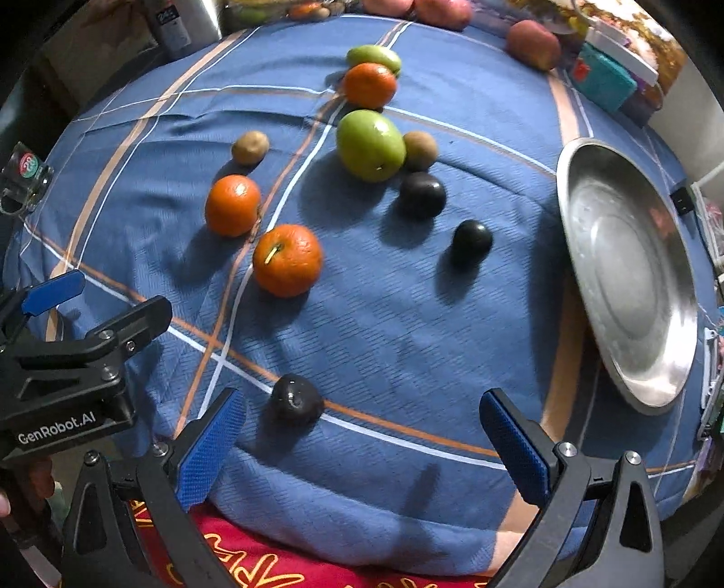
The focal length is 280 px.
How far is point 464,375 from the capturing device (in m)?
0.139

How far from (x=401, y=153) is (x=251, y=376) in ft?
0.480

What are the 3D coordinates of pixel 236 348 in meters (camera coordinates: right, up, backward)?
(-0.067, -0.021, -0.139)

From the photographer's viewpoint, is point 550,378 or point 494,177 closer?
point 550,378

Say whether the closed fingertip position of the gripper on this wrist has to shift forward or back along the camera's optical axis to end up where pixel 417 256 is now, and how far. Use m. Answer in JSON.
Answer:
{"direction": "forward", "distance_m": 0.022}

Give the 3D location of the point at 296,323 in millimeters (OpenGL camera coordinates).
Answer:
(-34, -6, -143)

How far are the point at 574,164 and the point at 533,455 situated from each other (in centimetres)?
21.0

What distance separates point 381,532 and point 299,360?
107mm

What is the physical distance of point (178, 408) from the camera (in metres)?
0.123

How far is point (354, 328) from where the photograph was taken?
14.3 centimetres

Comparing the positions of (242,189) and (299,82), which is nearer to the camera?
(242,189)

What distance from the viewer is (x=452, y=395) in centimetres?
13.7

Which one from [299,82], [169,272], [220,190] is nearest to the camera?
[220,190]

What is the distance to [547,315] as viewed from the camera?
144 millimetres

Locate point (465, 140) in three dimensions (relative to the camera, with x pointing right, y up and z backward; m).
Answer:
(0.077, 0.125, -0.166)

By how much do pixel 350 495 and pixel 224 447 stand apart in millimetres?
78

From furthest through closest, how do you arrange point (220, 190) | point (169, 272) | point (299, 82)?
point (299, 82), point (169, 272), point (220, 190)

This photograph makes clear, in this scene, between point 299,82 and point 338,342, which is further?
point 299,82

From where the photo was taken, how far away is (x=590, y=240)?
15.5 centimetres

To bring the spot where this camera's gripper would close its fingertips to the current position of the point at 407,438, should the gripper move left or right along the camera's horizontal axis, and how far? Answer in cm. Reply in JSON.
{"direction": "right", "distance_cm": 2.3}

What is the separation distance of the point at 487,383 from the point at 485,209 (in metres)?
0.108

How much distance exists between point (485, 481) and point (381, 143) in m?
0.197

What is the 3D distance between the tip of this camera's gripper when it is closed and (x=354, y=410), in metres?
0.015

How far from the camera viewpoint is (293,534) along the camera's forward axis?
11.6 centimetres

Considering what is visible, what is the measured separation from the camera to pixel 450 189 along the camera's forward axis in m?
0.159

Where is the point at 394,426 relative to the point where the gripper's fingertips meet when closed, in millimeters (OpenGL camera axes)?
(16, -23, -4)

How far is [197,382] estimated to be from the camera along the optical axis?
0.132 meters
